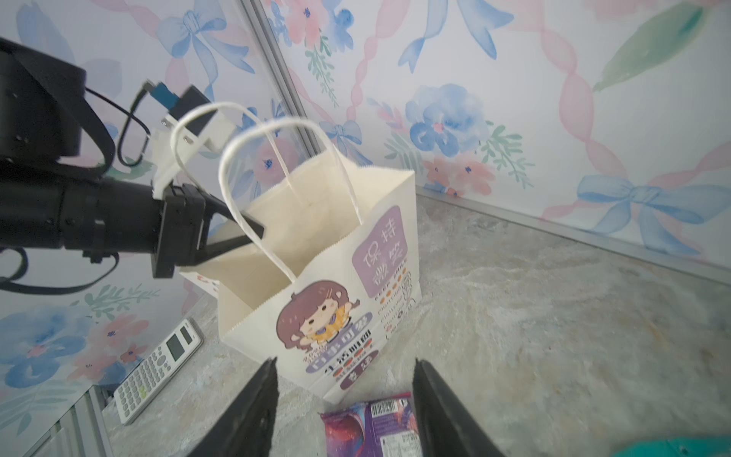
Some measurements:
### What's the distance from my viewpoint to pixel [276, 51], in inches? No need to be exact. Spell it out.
twenty-three inches

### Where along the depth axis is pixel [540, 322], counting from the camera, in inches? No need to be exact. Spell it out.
fifteen inches

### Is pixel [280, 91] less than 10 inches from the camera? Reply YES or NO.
NO

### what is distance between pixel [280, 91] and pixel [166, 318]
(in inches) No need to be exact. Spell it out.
twenty-three inches

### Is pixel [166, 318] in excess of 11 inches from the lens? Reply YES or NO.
YES

